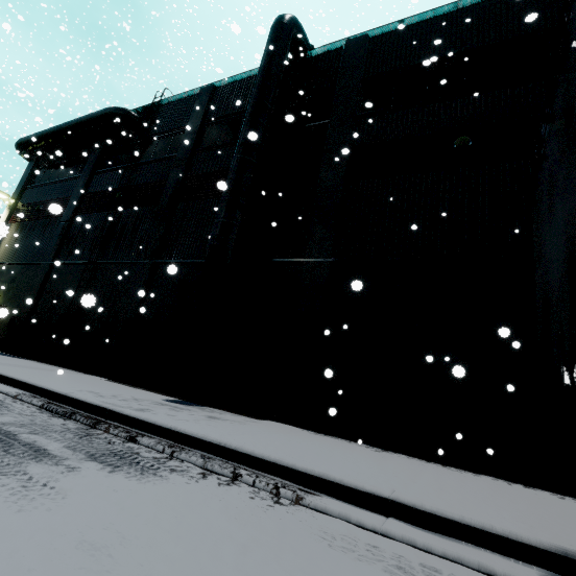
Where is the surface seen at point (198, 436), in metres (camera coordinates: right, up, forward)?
(-1.34, -2.21, 5.10)

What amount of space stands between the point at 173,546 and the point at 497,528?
301 cm

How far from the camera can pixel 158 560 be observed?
220 centimetres

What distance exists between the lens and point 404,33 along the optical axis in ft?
40.8

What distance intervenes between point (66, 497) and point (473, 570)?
3546mm

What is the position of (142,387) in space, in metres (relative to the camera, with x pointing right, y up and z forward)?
(-5.22, -3.54, 12.18)

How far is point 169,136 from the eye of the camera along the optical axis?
57.9 feet

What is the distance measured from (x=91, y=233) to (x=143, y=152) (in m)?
5.21

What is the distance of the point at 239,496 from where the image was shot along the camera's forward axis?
146 inches

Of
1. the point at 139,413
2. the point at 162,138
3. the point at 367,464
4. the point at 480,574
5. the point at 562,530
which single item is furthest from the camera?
the point at 162,138

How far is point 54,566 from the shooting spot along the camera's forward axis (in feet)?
6.46

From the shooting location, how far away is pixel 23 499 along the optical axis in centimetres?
269

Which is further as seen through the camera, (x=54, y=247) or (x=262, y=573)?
(x=54, y=247)

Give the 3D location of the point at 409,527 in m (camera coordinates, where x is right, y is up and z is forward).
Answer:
(1.25, -2.45, 3.50)

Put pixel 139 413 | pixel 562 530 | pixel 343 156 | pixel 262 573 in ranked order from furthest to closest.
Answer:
1. pixel 343 156
2. pixel 139 413
3. pixel 562 530
4. pixel 262 573

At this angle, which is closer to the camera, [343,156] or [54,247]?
[343,156]

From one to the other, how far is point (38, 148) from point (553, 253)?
98.3 feet

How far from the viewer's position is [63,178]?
844 inches

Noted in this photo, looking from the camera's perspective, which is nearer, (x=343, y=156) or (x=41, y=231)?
(x=343, y=156)

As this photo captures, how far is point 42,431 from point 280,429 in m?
4.76

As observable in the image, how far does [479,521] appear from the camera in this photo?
3383 millimetres

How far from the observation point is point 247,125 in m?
11.7

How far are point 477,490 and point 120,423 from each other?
588 centimetres
